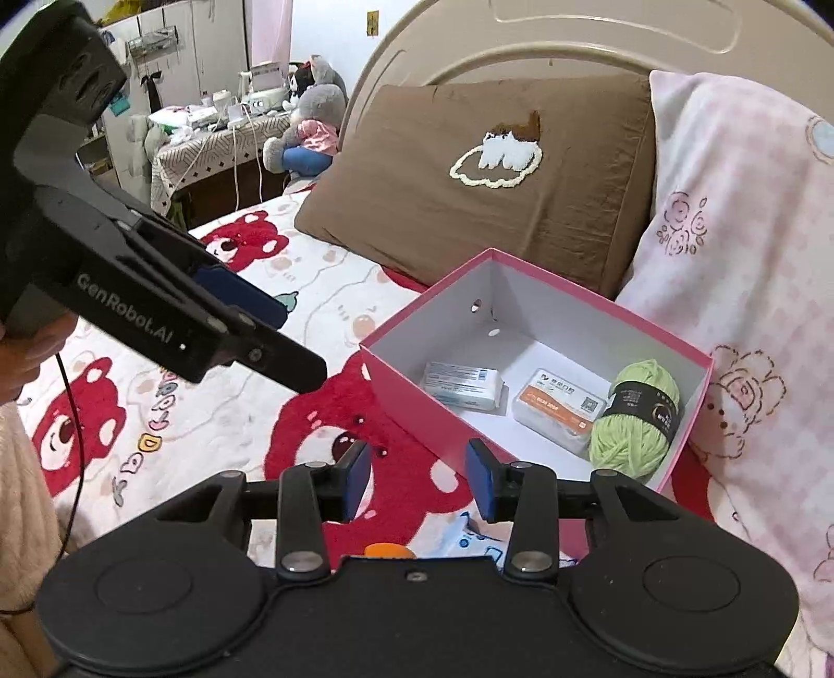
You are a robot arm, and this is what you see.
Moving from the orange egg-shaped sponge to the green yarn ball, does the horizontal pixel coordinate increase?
yes
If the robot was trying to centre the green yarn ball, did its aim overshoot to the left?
yes
